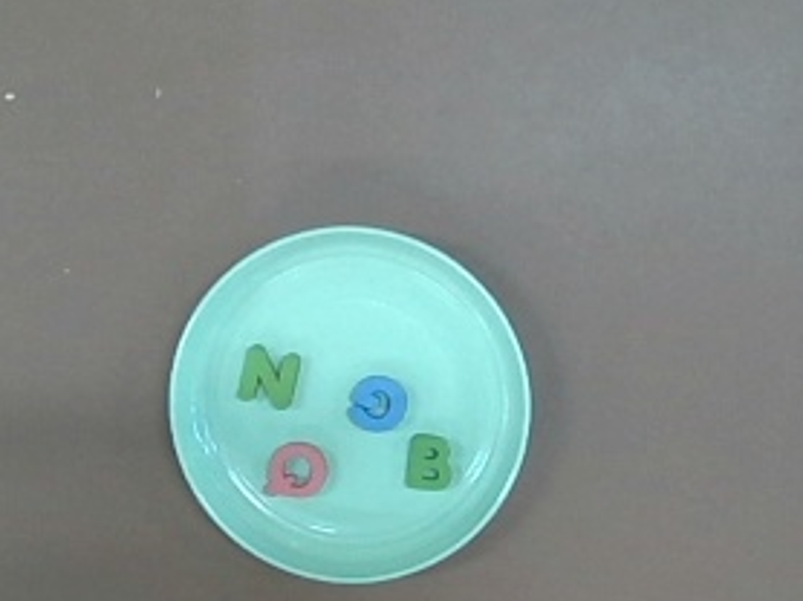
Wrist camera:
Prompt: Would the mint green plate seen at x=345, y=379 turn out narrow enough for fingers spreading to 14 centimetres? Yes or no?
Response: no

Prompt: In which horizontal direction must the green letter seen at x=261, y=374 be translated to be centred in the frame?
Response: right

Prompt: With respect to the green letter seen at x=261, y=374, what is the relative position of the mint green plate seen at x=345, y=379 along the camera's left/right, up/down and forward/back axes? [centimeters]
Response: right by 4.7 centimetres, down by 0.3 centimetres, forward by 0.3 centimetres

